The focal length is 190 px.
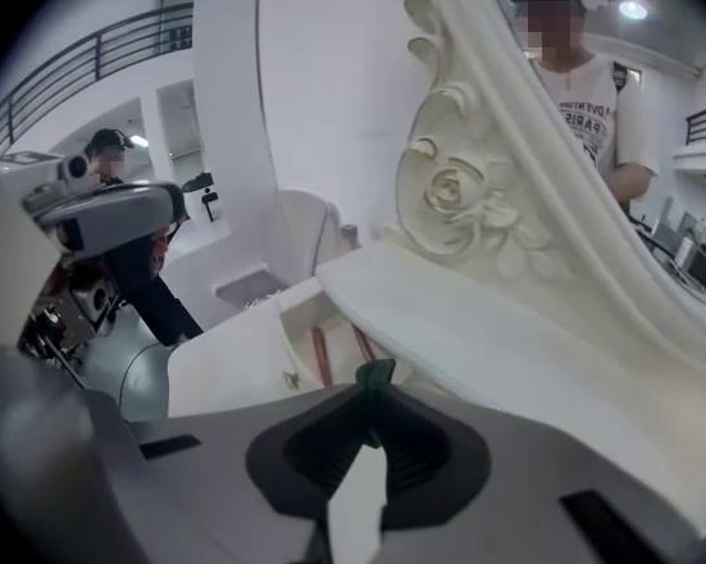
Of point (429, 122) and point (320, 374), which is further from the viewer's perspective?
point (320, 374)

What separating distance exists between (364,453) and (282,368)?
0.150 meters

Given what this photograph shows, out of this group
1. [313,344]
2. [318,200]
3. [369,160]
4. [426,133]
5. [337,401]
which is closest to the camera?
[337,401]

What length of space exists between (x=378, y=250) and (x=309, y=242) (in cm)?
31.1

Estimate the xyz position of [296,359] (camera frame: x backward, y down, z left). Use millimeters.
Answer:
(-168, 70, 53)

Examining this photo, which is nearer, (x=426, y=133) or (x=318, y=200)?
(x=426, y=133)

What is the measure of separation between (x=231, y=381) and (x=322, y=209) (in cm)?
40.8

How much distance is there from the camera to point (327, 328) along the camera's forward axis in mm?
270

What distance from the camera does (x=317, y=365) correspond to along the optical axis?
0.231m

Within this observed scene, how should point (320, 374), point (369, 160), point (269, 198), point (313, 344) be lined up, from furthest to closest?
point (269, 198) → point (369, 160) → point (313, 344) → point (320, 374)

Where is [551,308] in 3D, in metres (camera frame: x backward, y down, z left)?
(-0.133, 0.025, -0.195)

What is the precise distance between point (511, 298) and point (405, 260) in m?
0.139

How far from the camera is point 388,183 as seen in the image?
29.7 centimetres

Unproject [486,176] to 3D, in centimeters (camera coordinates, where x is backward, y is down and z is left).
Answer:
(-14.0, -9.9, -11.9)

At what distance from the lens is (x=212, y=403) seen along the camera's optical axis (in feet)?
0.684

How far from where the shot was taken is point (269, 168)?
0.737 m

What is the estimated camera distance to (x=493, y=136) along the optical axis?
0.390ft

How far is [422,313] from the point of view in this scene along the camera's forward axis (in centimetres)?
17.4

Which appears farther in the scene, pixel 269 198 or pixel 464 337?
pixel 269 198

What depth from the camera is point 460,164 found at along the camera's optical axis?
5.96 inches

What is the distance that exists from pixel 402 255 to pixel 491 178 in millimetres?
150

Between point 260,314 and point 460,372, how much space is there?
0.329m

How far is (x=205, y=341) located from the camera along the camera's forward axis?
0.299 metres
